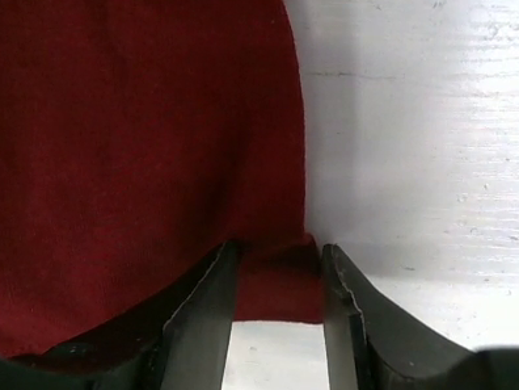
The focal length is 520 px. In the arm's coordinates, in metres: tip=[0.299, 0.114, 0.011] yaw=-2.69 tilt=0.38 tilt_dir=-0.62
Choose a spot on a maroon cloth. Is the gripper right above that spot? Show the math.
Maroon cloth: pixel (92, 107)
Spot straight below the gripper: (278, 258)
Offset right in the picture ≈ -0.041 m
Offset up in the picture ≈ 0.048 m
Picture right, in the arm's axes = (cos(yaw), sin(yaw)) = (cos(-2.69), sin(-2.69)) = (-0.900, -0.436)
Picture up, in the arm's axes = (-sin(yaw), cos(yaw)) = (0.436, -0.900)
Move = offset right × picture right + offset up × picture up = -0.041 × (-0.900, -0.436) + 0.048 × (0.436, -0.900) = (0.058, -0.025) m
Goal = tip + move = (0.299, 0.114) + (0.058, -0.025) = (0.357, 0.089) m
Distance to move = √(0.058² + (-0.025)²) = 0.063 m
Lined up (within 0.02 m)? 0.063 ≥ 0.02, so no
